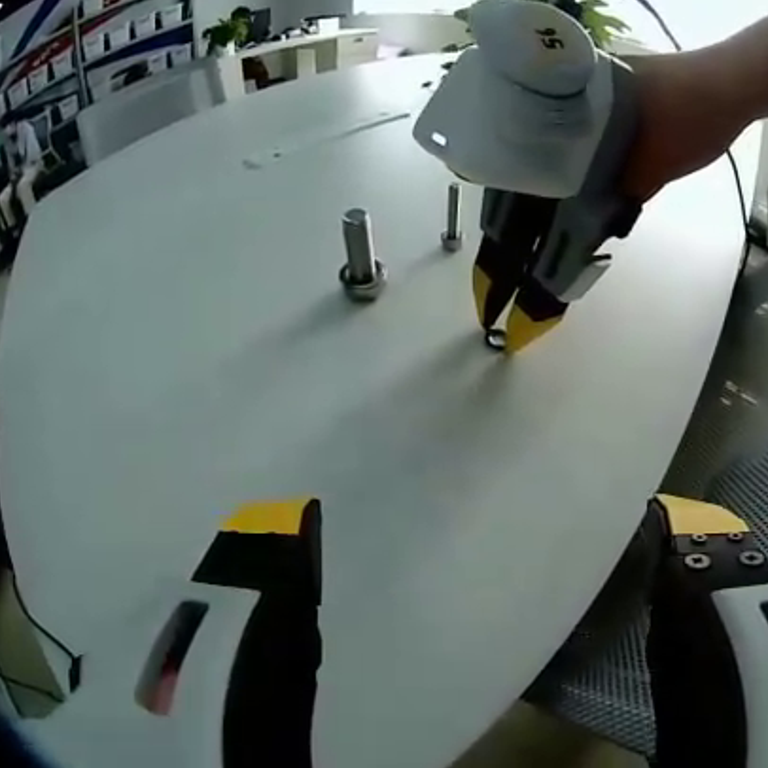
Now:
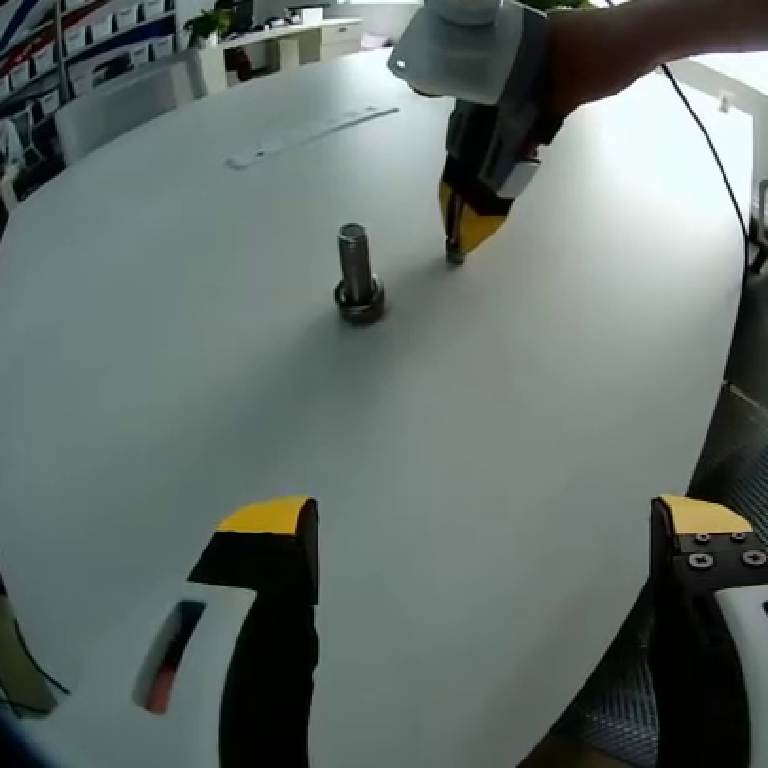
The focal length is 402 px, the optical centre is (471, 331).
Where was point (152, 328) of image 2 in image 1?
[169, 309]
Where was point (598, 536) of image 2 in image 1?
[581, 504]
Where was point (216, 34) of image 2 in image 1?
[234, 43]
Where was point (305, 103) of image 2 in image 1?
[321, 109]
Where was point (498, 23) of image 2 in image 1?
moved
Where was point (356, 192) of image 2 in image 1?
[367, 190]
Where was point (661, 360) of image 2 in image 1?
[651, 343]
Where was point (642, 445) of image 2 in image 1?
[628, 421]
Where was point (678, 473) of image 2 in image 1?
[665, 450]
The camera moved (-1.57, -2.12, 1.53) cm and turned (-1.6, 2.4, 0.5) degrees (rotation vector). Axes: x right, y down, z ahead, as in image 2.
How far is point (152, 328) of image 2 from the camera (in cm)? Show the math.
Same point in image 1: (169, 309)
Lens distortion: too large to triangulate
Depth ≈ 24.3 cm
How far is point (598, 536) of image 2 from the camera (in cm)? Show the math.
Same point in image 1: (581, 504)
Lens distortion: too large to triangulate
Depth ≈ 18.5 cm
